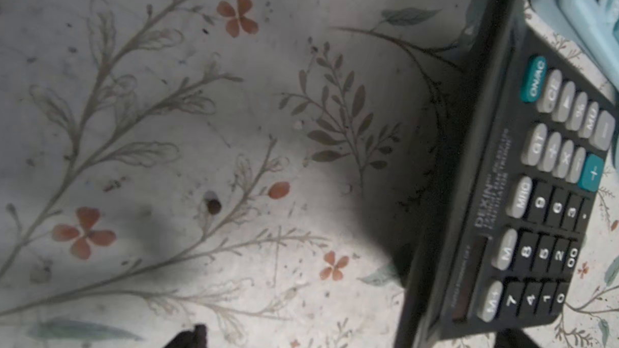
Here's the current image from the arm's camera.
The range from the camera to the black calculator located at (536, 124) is 5.6 inches.
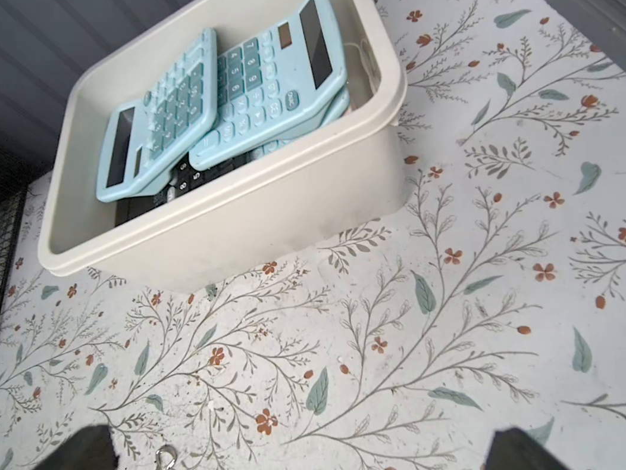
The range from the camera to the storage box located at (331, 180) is 10.9 inches.
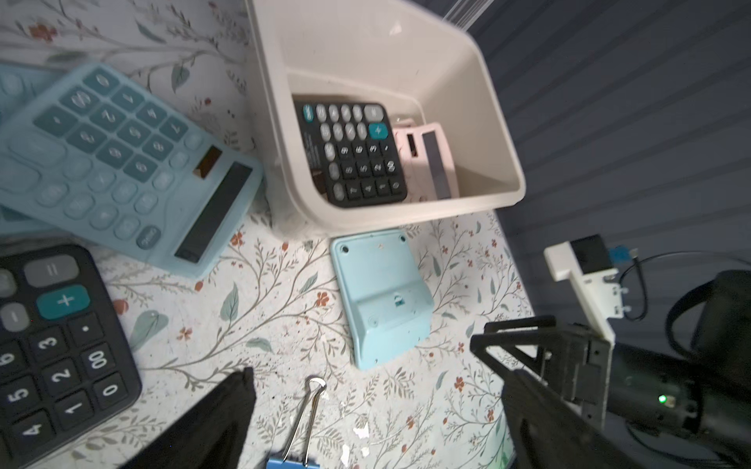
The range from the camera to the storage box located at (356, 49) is 11.7 inches.
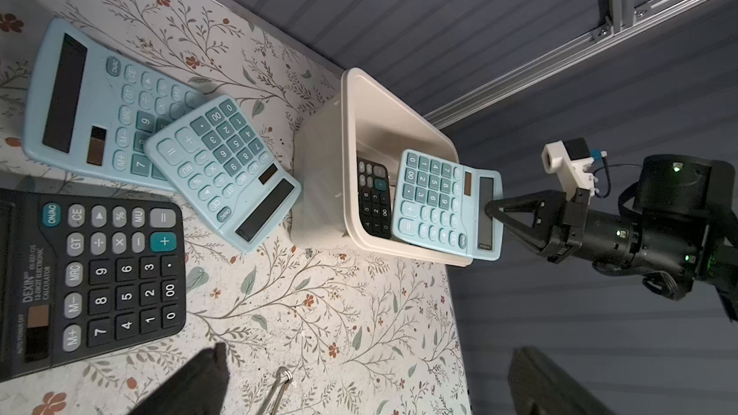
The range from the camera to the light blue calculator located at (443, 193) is 15.5 inches.
